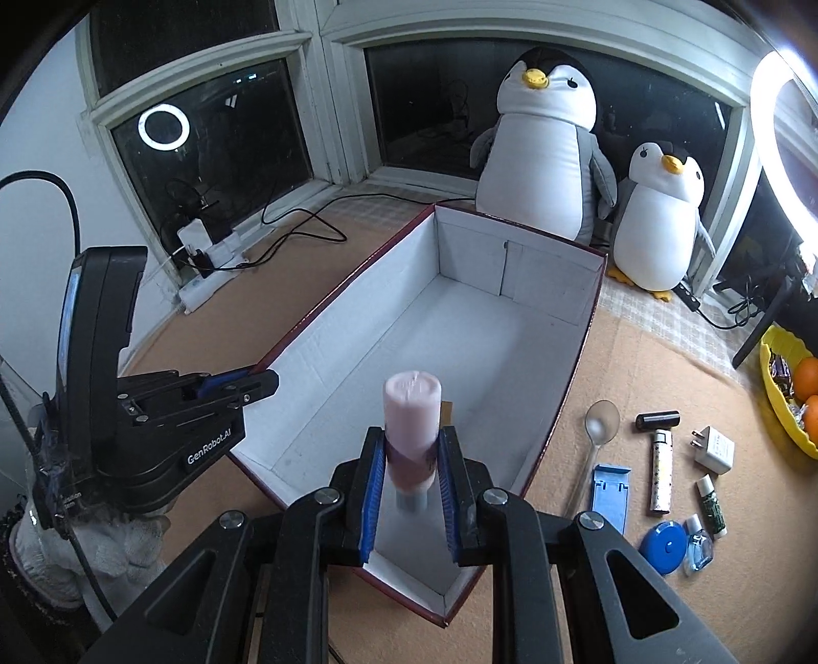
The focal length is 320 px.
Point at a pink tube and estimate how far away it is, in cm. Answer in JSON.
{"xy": [411, 424], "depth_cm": 10.9}
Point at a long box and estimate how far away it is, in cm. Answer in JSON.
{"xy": [460, 327], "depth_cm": 33.9}
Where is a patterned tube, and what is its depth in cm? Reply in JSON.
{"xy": [660, 469], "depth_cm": 20.7}
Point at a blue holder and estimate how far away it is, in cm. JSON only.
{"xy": [609, 495], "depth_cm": 21.1}
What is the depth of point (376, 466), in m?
0.097
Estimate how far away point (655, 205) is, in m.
0.266
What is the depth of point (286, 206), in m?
0.560
